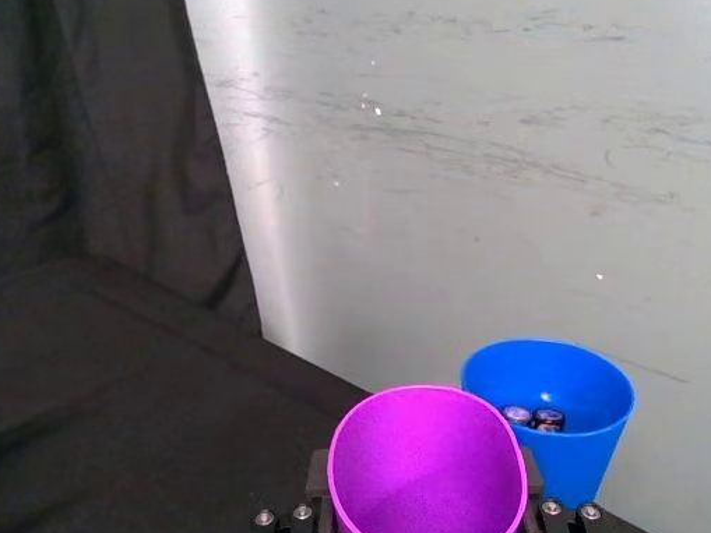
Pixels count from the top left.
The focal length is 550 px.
Is the purple cup near column 425, row 487 nearer to the point the photo was taken from than the blue cup near column 572, row 417?
yes

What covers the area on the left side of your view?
Dark, black-looking fabric

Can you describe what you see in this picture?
A purple cup is held at the gripper in front of a blue cup with small objects inside, beside a scuffed grey panel and dark fabric.

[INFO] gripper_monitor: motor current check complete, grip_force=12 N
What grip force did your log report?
The log reported a grip force of 12 N.

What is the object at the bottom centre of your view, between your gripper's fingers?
A purple cup

